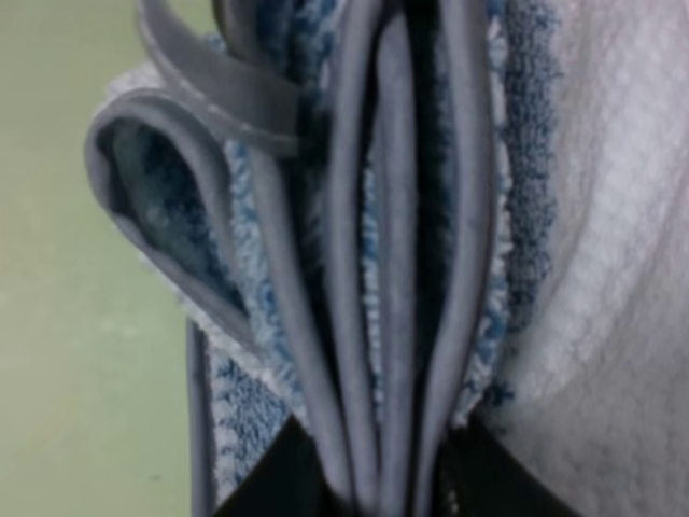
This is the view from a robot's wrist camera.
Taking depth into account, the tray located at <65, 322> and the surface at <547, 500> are 194 millimeters apart.
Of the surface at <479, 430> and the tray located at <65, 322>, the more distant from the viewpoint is the tray located at <65, 322>.
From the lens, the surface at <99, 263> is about 231 millimeters away.
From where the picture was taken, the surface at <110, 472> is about 229 millimeters away.
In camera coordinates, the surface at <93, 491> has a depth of 229 millimeters.
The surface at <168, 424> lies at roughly 229 millimeters from the camera.
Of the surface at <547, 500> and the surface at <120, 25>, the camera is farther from the surface at <120, 25>.
